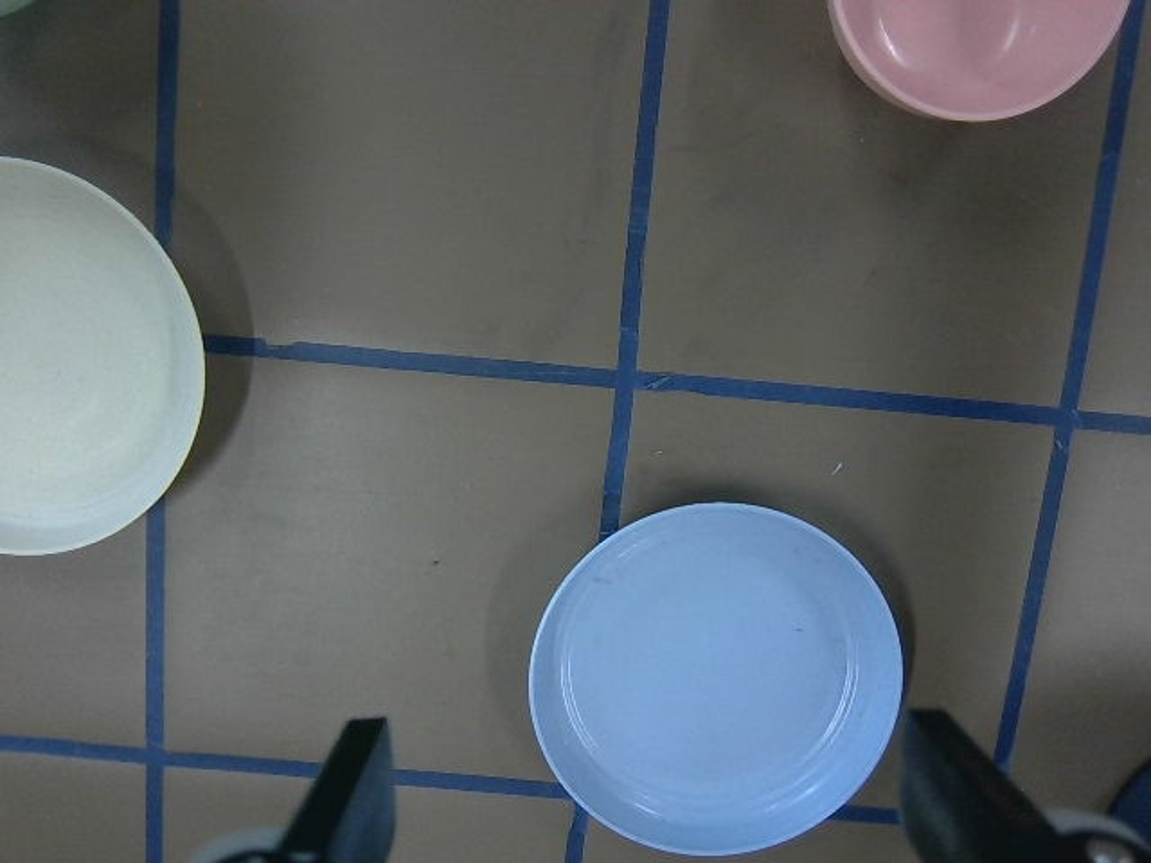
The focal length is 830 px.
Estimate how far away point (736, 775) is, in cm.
47.7
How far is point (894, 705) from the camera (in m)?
0.448
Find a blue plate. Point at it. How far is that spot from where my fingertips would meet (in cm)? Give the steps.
Where the fingertips would meet: at (642, 738), depth ≈ 16.0 cm
Blue plate: at (716, 673), depth ≈ 46.8 cm
Ahead = object depth - fingertip depth = 46.8 - 16.0 = 30.8 cm
Right of the fingertips ≈ 6.3 cm
Down from the fingertips ≈ 8.0 cm
Distance = sqrt(ahead^2 + right^2 + down^2) = sqrt(30.8^2 + 6.3^2 + 8.0^2) = 32.4 cm
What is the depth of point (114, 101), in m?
0.423
